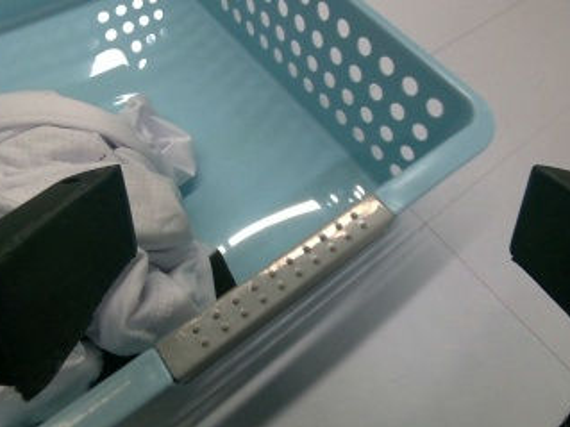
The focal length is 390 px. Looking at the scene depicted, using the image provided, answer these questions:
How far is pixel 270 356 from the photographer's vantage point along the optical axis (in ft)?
0.588

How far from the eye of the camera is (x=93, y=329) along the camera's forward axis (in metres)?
0.118

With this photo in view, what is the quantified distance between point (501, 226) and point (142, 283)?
0.194 metres

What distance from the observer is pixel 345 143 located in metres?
0.227

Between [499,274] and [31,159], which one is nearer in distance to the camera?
[31,159]

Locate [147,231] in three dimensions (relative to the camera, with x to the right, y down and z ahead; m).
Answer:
(-0.043, 0.006, 0.121)

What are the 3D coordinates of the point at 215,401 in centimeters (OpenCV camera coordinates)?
(-3.1, 8.2, 17.0)

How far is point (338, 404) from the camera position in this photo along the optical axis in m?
0.171

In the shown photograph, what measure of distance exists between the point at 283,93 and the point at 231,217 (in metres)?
0.094

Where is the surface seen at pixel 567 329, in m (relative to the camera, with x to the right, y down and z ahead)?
(0.143, 0.059, 0.191)

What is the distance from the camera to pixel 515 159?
0.238 metres

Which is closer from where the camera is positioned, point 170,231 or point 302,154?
point 170,231

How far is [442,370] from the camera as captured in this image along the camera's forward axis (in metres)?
0.179

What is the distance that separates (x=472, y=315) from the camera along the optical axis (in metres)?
0.192

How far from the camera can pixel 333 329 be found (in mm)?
186

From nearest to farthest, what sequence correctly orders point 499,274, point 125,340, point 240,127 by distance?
point 125,340 < point 499,274 < point 240,127

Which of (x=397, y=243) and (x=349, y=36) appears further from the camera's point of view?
(x=397, y=243)

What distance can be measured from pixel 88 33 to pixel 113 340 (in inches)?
9.44

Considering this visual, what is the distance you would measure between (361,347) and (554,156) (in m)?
0.178

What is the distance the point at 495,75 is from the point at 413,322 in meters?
0.193

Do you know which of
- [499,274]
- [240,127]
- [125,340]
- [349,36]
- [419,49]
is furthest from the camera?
[240,127]

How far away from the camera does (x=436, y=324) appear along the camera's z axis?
0.622ft

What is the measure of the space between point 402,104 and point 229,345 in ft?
0.430
